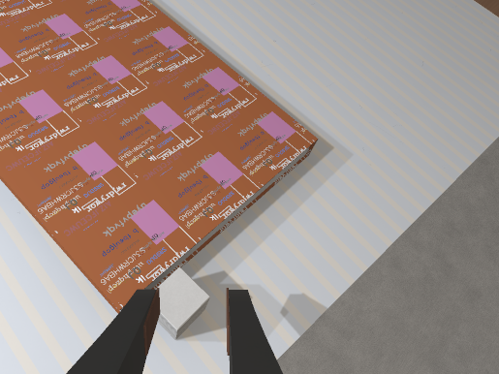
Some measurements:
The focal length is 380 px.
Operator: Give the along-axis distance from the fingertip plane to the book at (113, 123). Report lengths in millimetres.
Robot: ~125 mm
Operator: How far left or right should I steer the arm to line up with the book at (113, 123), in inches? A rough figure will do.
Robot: 2 in left
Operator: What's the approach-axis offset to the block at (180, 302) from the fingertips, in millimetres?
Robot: ~45 mm
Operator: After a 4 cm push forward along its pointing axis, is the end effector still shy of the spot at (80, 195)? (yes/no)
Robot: yes
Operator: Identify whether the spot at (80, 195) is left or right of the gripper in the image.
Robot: left
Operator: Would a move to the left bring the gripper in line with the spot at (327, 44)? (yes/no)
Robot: no
